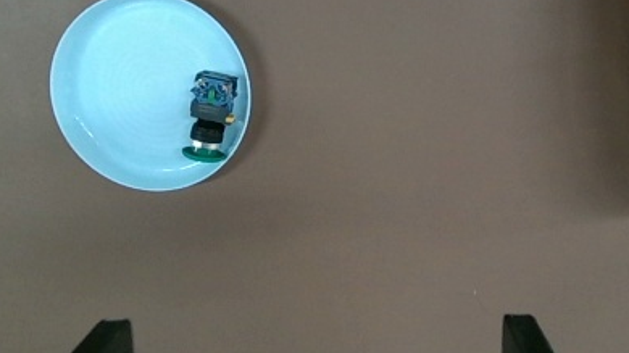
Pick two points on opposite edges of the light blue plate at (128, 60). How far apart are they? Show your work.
Actual size ~ 18.3 cm
Edges: (82, 158), (218, 22)
Apparent size = sqrt((218 - 82)**2 + (158 - 22)**2) = 192 px
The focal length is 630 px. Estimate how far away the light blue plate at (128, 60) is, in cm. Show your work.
Distance from the camera = focal length * actual size / apparent size = 630 * 18.3 / 192 = 60.0 cm
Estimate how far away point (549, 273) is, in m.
0.597
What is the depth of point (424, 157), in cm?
58.1
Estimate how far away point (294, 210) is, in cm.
59.6
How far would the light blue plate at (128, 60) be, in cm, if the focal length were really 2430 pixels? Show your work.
Distance from the camera = focal length * actual size / apparent size = 2430 * 18.3 / 192 = 231.6 cm
